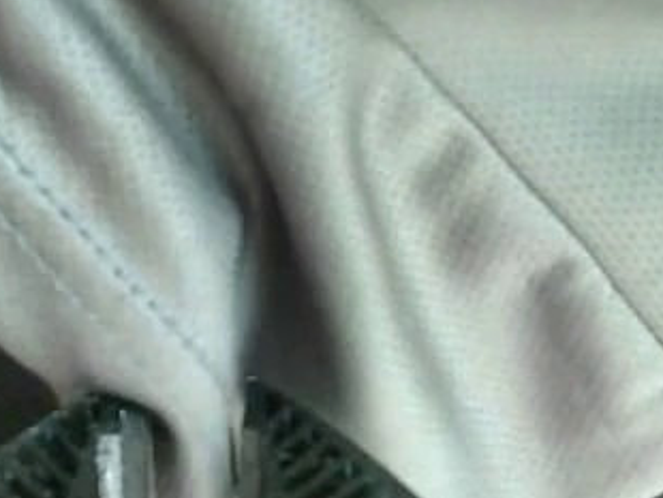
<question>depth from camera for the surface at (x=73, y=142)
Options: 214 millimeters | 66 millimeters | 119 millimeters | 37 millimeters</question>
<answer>119 millimeters</answer>
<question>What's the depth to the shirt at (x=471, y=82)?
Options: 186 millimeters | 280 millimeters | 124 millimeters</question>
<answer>124 millimeters</answer>
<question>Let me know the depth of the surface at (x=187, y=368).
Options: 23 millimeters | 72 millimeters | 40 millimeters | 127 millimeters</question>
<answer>127 millimeters</answer>
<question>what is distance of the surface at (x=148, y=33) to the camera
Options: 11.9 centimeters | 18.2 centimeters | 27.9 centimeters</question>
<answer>11.9 centimeters</answer>
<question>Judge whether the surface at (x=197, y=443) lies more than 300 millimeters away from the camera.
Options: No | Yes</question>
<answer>No</answer>
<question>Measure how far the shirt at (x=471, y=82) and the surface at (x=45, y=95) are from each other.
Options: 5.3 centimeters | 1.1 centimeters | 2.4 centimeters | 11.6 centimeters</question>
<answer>5.3 centimeters</answer>
